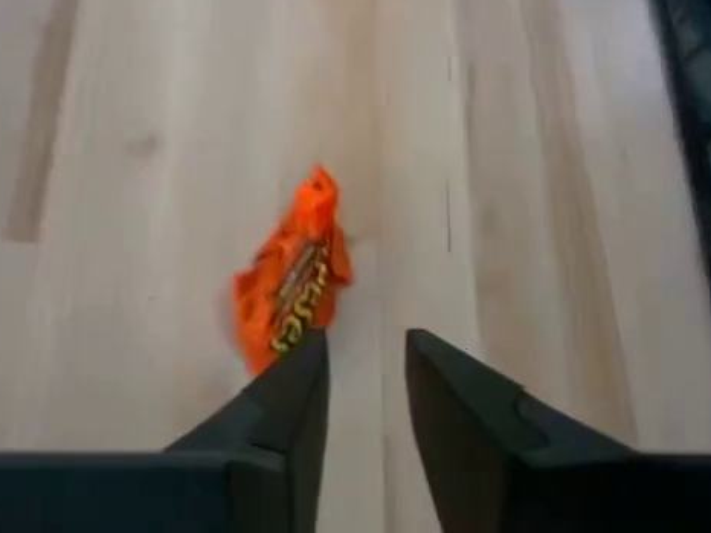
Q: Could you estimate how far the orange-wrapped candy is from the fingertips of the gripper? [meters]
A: about 0.067 m
